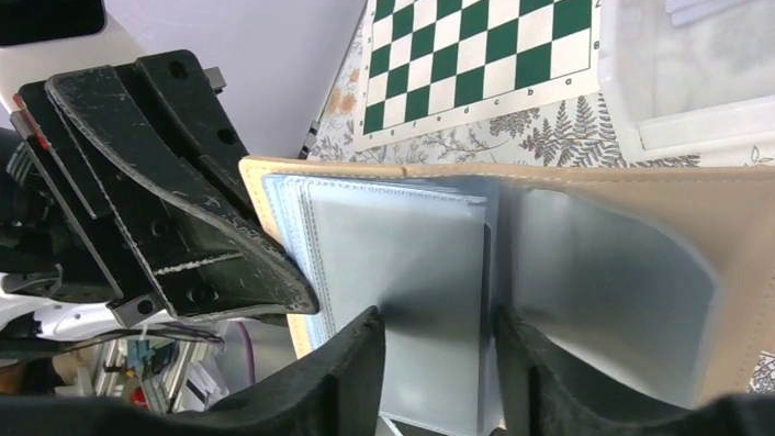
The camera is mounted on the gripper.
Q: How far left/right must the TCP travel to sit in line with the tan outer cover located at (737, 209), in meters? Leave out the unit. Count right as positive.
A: 0.069
